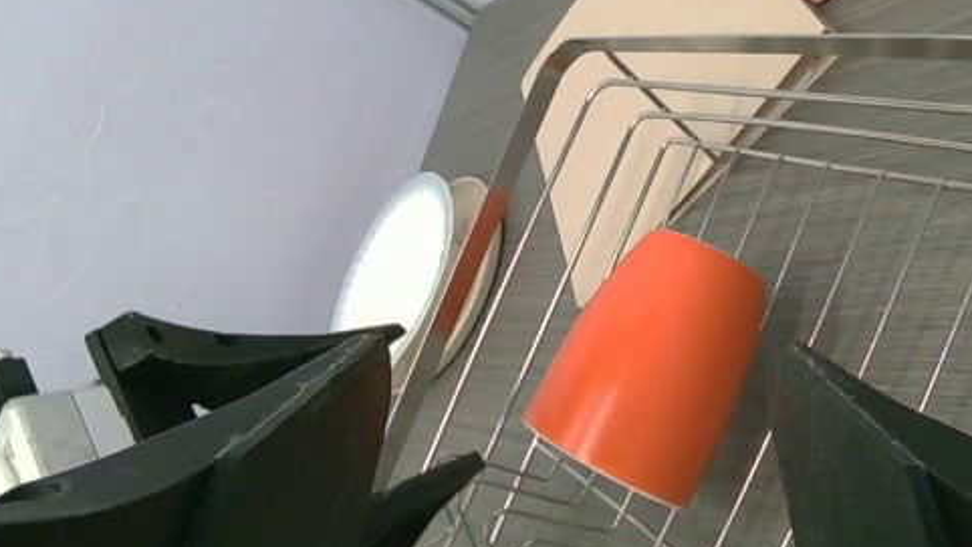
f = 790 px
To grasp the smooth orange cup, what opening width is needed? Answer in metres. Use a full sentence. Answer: Edge to edge, the smooth orange cup spans 0.076 metres.
